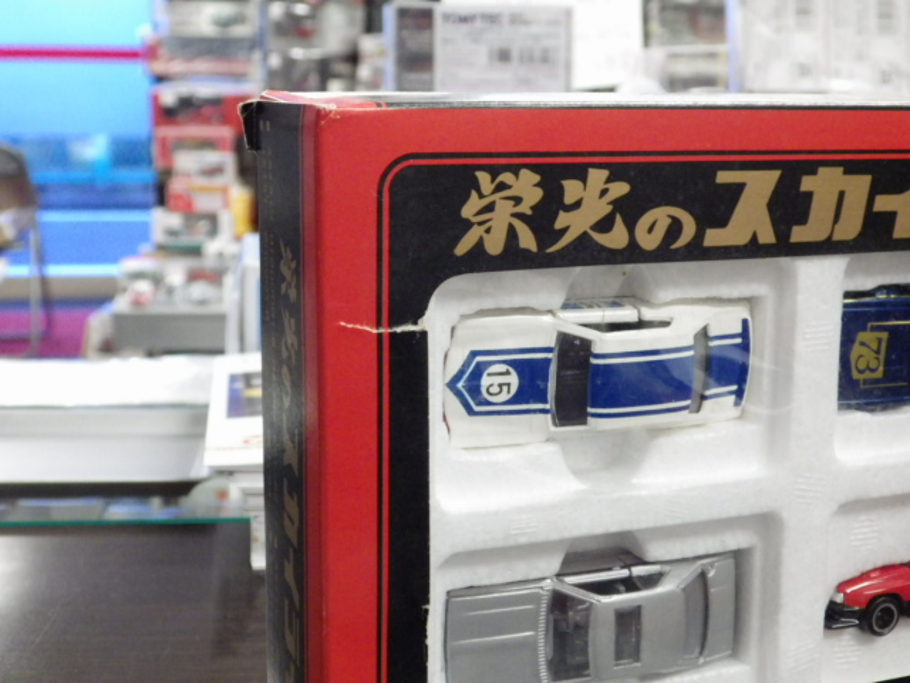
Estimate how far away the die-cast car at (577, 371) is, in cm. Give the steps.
Edge pixels: (445, 385), (750, 350)
True size ≈ 6.4 cm
Size in the image = √((750 - 445)² + (385 - 350)²) = 307 px
Focal length ≈ 1550 px
Depth = focal length × true size / size in the image = 1550 × 6.4 / 307 = 32.3 cm
